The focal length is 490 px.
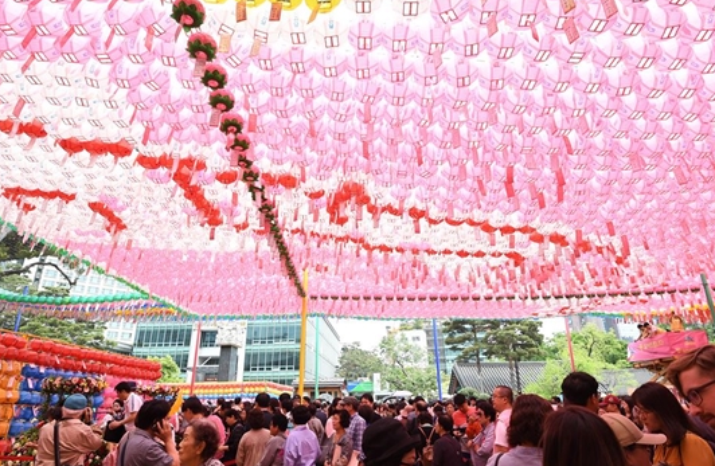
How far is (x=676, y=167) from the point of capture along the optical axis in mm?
5508

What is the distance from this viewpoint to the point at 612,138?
515 centimetres

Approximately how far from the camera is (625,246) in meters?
8.72

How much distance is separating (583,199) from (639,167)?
60.0 inches

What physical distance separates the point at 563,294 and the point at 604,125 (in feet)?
28.6

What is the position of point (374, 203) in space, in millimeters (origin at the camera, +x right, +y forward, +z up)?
(247, 7108, 438)

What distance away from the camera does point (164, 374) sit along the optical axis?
3526cm

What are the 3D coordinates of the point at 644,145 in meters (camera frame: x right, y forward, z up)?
(3.08, 5.20, 0.94)

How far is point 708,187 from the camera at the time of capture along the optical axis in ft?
21.6

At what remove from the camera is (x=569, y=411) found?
130cm

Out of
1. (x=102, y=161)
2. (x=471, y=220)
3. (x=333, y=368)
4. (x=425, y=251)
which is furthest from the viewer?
(x=333, y=368)

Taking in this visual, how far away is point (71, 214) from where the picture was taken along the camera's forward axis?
26.1 ft

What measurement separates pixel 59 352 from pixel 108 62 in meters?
9.57

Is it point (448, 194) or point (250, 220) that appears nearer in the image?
point (448, 194)

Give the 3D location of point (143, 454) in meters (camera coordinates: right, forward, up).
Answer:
(-1.30, 2.99, -1.35)

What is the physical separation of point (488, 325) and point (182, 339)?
92.5 ft

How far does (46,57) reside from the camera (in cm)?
388

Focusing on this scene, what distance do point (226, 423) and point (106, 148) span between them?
14.9 feet

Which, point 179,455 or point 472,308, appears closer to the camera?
point 179,455

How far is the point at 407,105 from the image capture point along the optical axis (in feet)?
15.5

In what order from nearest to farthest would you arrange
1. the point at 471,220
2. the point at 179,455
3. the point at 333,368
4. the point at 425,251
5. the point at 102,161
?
the point at 179,455 → the point at 102,161 → the point at 471,220 → the point at 425,251 → the point at 333,368

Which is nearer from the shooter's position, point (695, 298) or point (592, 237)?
point (592, 237)

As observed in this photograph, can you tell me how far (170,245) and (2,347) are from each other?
3.59 meters
